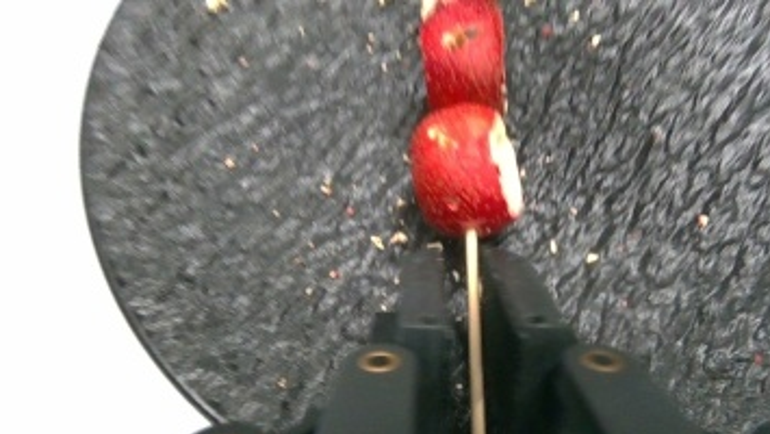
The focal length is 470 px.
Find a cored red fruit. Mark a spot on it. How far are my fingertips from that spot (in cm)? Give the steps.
Where the fingertips would meet: at (452, 291), depth ~ 11.4 cm
Cored red fruit: at (460, 150), depth ~ 9.0 cm
Ahead = object depth - fingertip depth = 9.0 - 11.4 = -2.4 cm
Right of the fingertips ~ 0.0 cm
Down from the fingertips ~ -2.8 cm
Straight-line distance = sqrt(ahead**2 + right**2 + down**2) = sqrt((-2.4)**2 + 0.0**2 + (-2.8)**2) = 3.7 cm
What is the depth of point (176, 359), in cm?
9.7
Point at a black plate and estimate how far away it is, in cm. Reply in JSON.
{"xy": [682, 122], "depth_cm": 14.1}
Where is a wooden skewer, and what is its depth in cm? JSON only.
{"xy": [478, 393], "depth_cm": 8.5}
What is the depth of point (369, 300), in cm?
11.5
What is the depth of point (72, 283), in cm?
12.3
